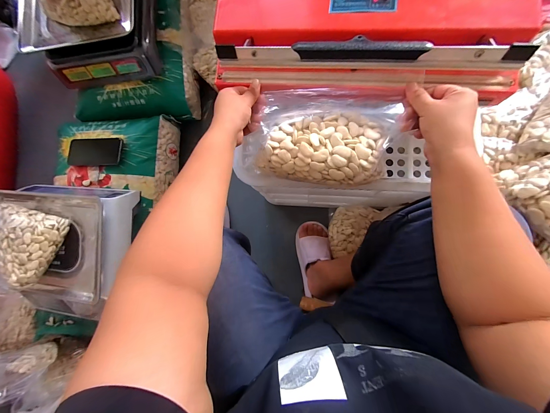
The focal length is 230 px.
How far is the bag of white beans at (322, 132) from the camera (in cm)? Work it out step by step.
Opposite edges: (250, 120), (399, 135)
Physical size across the line of sight ≈ 22.6 cm
Size in the image = √((399 − 250)² + (135 − 120)²) = 150 px
Distance = focal length × physical size / size in the image = 230 × 22.6 / 150 = 34.7 cm
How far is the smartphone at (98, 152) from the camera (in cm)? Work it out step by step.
Opposite edges: (68, 153), (121, 151)
Physical size across the line of sight ≈ 15.0 cm
Size in the image = √((121 − 68)² + (153 − 151)²) = 53 px
Distance = focal length × physical size / size in the image = 230 × 15.0 / 53 = 65.1 cm
